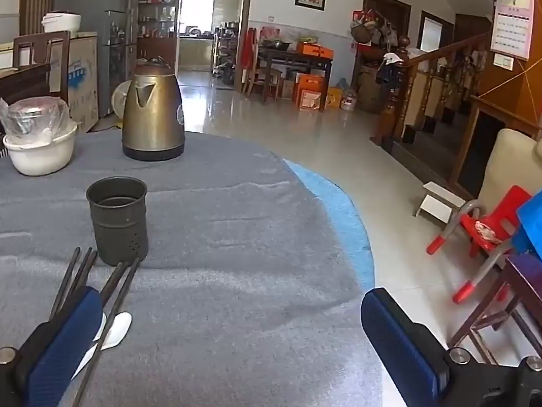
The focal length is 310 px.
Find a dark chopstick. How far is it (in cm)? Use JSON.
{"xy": [129, 278], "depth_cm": 38.1}
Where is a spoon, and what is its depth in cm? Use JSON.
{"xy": [121, 323], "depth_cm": 32.1}
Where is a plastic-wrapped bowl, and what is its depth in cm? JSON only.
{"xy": [31, 161], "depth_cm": 56.6}
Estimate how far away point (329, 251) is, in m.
0.45
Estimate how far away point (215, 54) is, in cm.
464.5
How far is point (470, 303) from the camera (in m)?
1.10
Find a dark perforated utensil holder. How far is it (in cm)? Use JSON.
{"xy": [124, 225], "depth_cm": 37.1}
